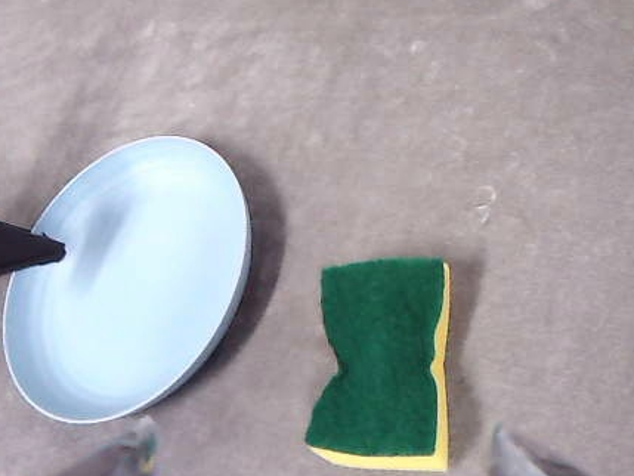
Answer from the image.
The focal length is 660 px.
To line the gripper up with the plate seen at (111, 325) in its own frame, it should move 14.3 cm to the left and 9.8 cm down.
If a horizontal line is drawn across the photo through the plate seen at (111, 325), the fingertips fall below it.
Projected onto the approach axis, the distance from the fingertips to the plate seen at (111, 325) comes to 30.0 cm.
